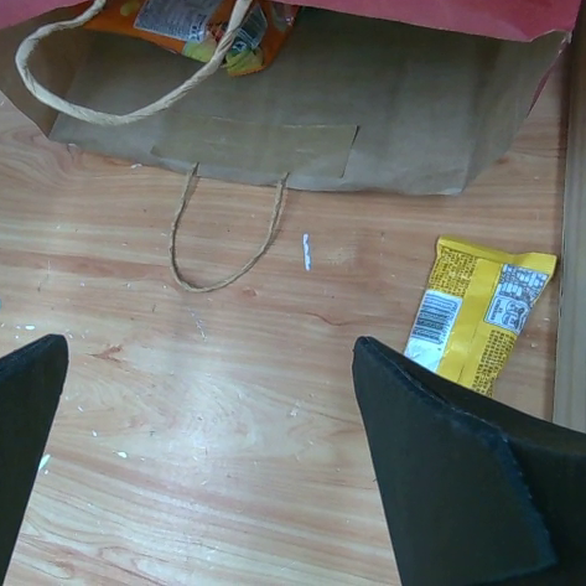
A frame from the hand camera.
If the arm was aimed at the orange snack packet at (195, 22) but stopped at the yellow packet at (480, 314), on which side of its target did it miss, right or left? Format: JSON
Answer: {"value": "right"}
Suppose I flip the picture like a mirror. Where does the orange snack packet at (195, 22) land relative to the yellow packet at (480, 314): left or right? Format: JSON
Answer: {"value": "right"}
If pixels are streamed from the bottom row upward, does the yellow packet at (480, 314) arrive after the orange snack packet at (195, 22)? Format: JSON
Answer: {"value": "no"}
